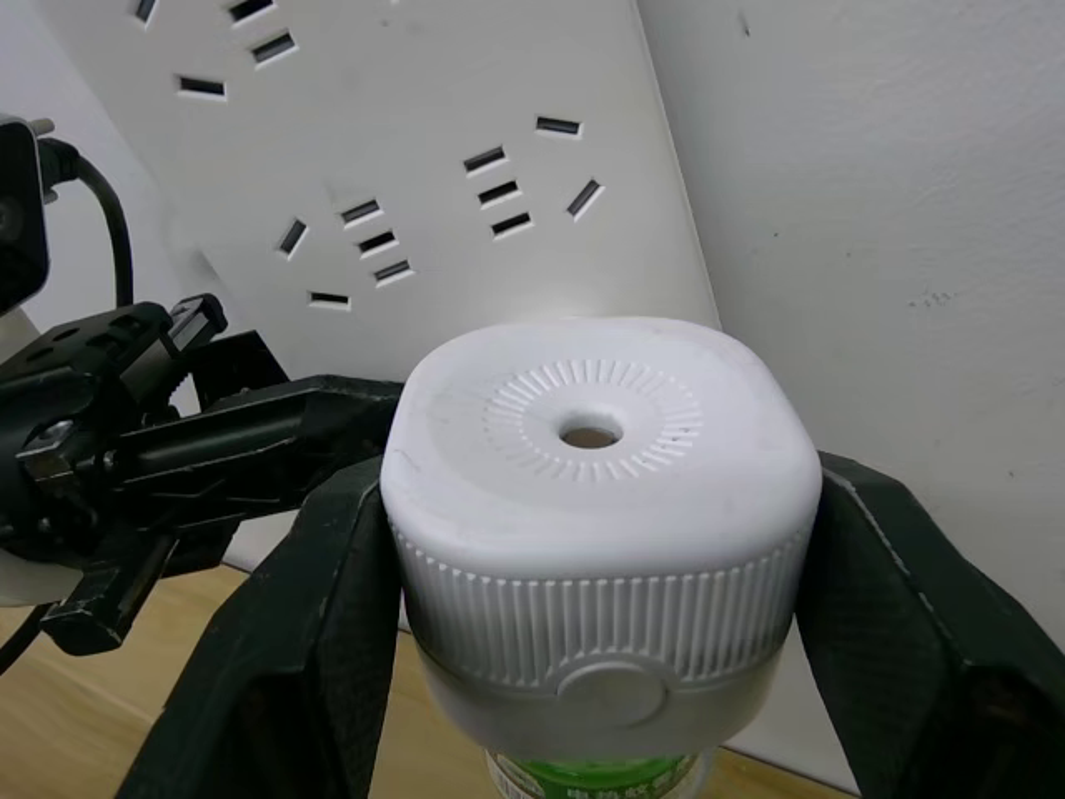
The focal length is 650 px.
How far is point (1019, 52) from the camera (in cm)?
10.7
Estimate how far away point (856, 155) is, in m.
0.128
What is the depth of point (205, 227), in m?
0.119
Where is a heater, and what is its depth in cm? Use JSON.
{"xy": [599, 501], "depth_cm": 7.2}
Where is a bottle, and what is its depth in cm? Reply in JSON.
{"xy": [593, 776], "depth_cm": 9.2}
